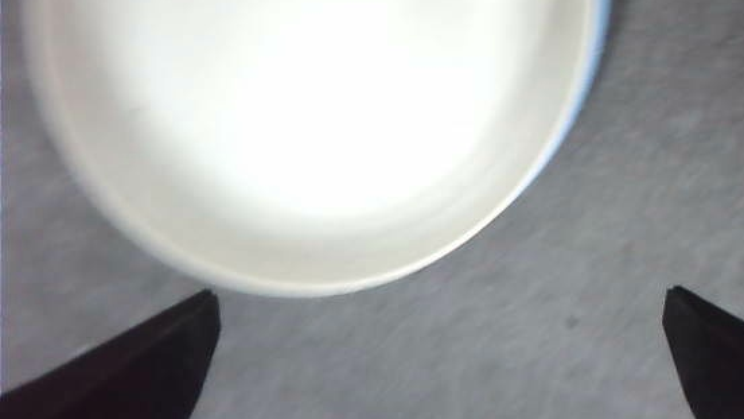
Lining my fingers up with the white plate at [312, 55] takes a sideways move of 2.1 inches to the left.
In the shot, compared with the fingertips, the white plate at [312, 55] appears higher.
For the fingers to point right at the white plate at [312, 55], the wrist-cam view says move up.
